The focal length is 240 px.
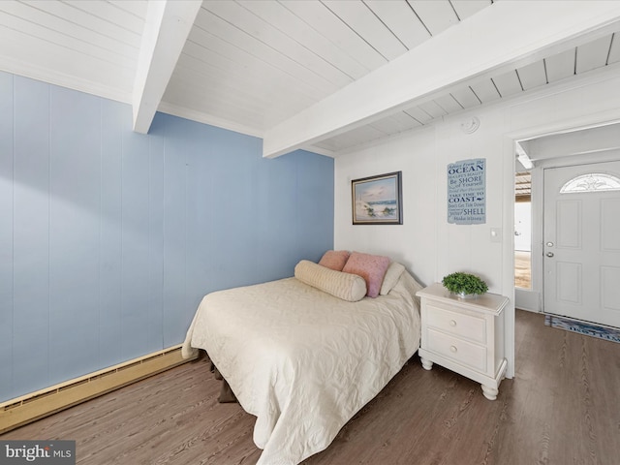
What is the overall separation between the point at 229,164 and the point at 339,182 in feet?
5.32

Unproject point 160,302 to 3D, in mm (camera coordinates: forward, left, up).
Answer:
(2082, 1312, -616)

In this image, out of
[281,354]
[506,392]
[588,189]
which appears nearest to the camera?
[281,354]

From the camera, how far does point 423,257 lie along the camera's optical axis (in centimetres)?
257

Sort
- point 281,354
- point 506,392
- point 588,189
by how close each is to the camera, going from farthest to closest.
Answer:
point 588,189
point 506,392
point 281,354

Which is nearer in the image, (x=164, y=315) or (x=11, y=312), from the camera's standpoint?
(x=11, y=312)

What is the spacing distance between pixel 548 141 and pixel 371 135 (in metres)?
2.33

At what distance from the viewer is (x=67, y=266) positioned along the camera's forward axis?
170 cm

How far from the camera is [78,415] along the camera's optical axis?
1.61 metres

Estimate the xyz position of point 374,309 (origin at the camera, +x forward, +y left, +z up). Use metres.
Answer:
(1.91, -0.52, -0.62)

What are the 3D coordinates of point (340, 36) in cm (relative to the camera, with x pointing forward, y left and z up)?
(132, -17, 109)

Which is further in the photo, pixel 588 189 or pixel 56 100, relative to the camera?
pixel 588 189

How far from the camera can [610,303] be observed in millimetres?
2854

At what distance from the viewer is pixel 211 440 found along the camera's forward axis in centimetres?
143

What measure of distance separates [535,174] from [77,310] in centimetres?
535

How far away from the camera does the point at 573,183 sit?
10.2 feet

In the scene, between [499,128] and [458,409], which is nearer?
[458,409]

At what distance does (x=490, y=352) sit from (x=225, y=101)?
9.48 feet

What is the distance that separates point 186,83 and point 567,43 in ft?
7.11

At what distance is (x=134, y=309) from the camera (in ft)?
6.44

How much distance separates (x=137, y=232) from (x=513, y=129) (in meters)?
3.20

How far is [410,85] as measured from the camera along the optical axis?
4.55ft

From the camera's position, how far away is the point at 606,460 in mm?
1292
